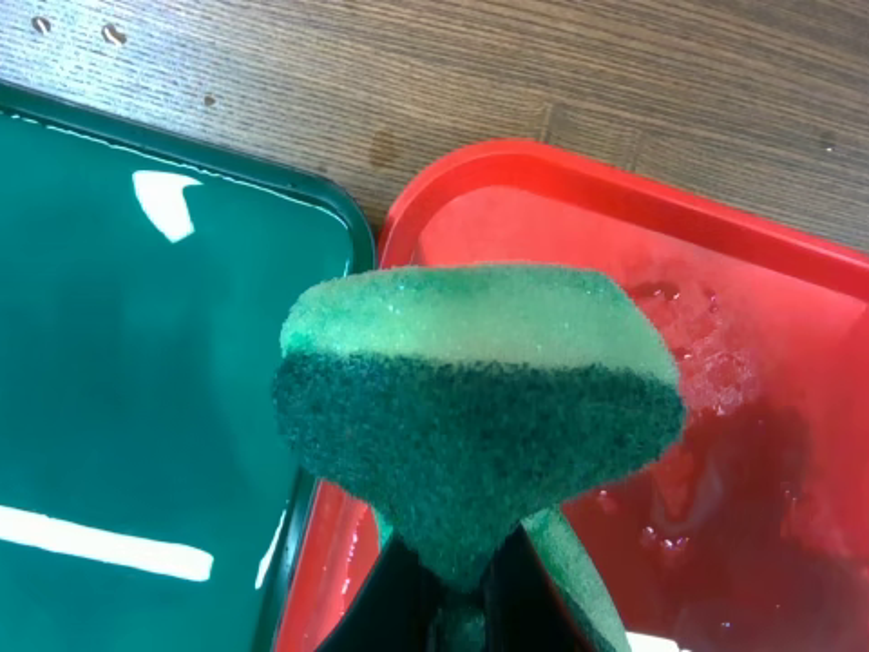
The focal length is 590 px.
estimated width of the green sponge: 4.3 cm
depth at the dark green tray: 20.2 cm
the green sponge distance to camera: 6.6 cm
